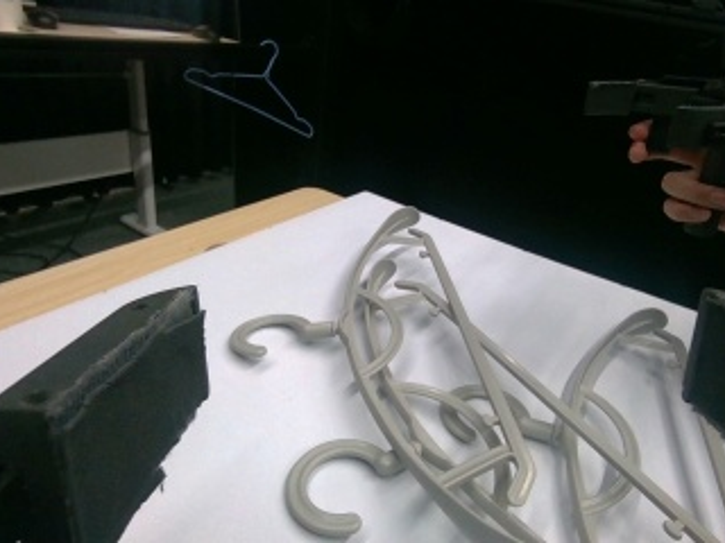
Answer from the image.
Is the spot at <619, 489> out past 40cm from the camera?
No.
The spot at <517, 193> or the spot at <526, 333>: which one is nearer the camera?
The spot at <526, 333>.
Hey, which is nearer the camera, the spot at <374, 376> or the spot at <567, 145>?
The spot at <374, 376>.
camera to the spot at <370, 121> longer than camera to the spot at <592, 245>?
Yes.
